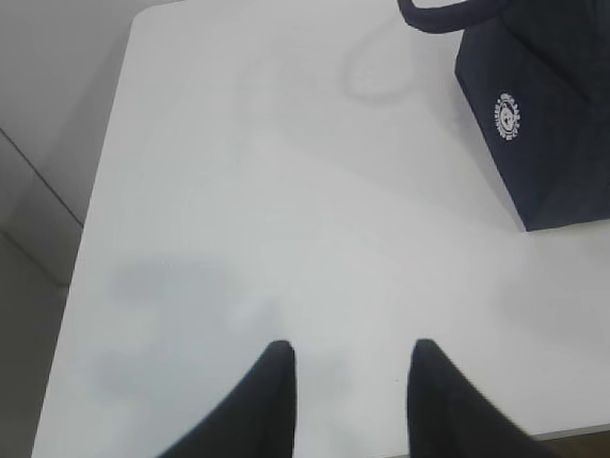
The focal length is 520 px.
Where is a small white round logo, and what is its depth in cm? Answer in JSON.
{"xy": [508, 116], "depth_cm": 36.9}
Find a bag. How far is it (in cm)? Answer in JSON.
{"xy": [572, 84], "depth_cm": 30.0}
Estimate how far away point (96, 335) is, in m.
0.383
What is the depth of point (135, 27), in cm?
61.1
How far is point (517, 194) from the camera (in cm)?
38.6
